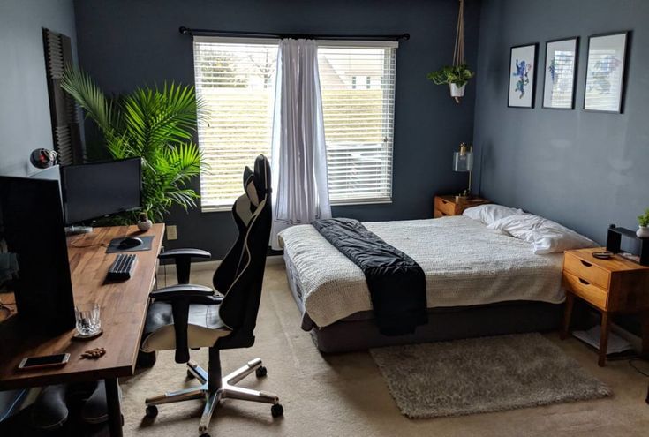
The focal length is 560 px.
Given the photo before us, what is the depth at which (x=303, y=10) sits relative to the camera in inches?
188

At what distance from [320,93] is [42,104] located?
7.38 ft

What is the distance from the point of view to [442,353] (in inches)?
133

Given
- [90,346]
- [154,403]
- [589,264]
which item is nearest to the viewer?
[90,346]

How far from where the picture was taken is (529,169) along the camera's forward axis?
4.62m

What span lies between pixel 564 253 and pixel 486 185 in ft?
6.02

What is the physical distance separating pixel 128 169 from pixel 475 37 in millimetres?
3435

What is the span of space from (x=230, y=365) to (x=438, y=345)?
1280 mm

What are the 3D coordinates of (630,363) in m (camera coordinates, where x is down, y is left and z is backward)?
(0.86, -1.81, -3.30)

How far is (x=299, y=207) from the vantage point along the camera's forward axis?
4953 millimetres

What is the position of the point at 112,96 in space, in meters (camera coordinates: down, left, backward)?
(-0.99, 1.71, -4.50)

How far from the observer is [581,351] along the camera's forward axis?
11.3ft

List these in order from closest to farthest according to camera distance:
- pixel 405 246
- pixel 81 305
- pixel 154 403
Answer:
pixel 81 305, pixel 154 403, pixel 405 246

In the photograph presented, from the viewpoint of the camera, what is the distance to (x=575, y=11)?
4.00m

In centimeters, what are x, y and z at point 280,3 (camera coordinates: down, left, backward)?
(-182, 37, -471)

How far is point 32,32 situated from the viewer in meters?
3.25

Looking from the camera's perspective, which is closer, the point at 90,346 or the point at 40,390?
the point at 90,346

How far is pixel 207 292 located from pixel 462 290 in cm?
168

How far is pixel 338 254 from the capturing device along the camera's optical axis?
367cm

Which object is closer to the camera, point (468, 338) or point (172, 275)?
point (468, 338)

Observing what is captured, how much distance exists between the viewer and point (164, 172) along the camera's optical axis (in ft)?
13.4

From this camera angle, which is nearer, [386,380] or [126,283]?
[126,283]

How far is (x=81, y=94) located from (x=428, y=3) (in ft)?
10.1
